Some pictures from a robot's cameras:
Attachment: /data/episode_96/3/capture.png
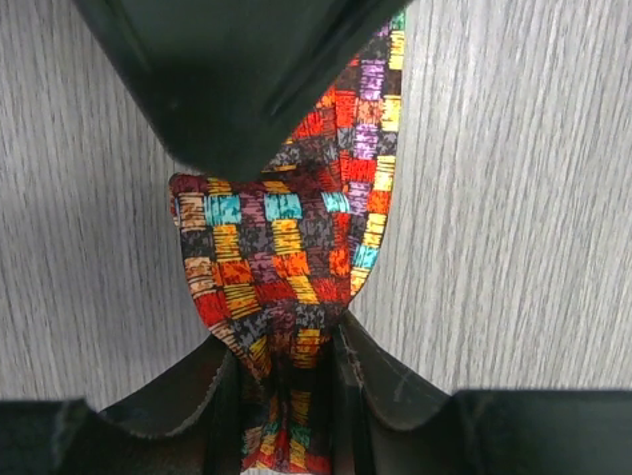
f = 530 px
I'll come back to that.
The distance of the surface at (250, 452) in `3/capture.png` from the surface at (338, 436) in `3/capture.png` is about 22 mm.
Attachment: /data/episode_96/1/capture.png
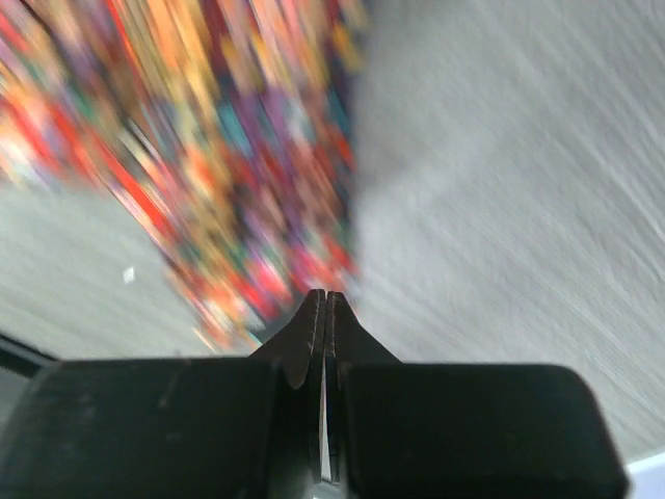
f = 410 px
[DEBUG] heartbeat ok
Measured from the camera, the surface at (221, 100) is 151 mm away.
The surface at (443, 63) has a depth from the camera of 140 mm.
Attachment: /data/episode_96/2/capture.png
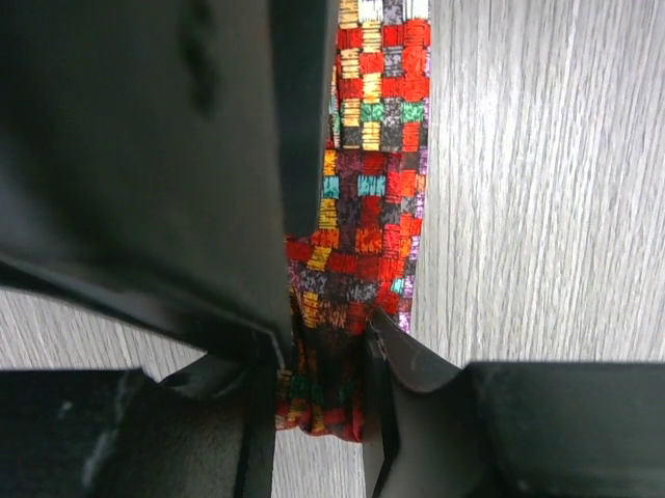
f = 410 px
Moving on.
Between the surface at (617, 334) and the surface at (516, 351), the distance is 38 mm.
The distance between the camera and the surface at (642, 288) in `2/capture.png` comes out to 148 mm.
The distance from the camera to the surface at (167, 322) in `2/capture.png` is 64 mm.
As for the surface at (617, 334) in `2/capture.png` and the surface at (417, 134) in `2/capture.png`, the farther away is the surface at (617, 334) in `2/capture.png`.
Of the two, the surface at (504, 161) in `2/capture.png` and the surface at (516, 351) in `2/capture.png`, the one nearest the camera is the surface at (504, 161) in `2/capture.png`.
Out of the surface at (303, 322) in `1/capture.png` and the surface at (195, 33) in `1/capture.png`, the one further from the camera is the surface at (195, 33) in `1/capture.png`.
